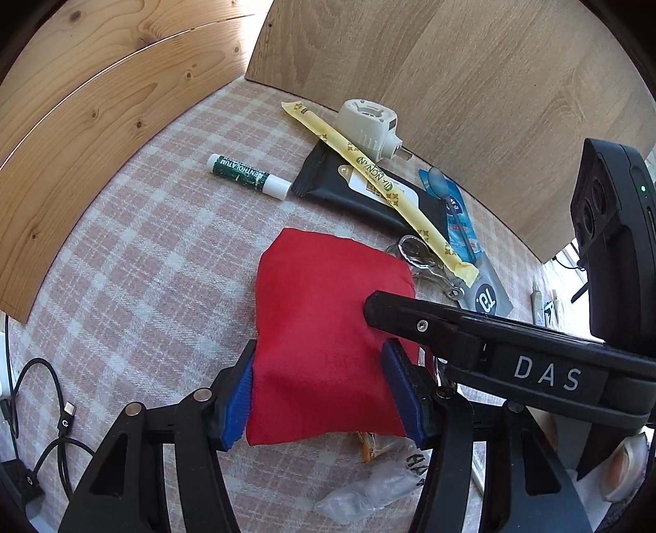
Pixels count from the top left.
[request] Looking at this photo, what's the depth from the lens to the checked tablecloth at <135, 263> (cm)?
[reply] It's roughly 13 cm from the lens.
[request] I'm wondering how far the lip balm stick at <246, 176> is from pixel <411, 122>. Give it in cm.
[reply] Approximately 20 cm.
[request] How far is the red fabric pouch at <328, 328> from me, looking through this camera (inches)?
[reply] Depth: 4 in.
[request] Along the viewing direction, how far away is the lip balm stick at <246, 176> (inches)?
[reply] About 7 in from the camera.
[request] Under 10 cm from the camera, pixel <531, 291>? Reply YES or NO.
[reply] NO
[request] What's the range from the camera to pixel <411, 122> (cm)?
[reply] Looks like 24 cm.
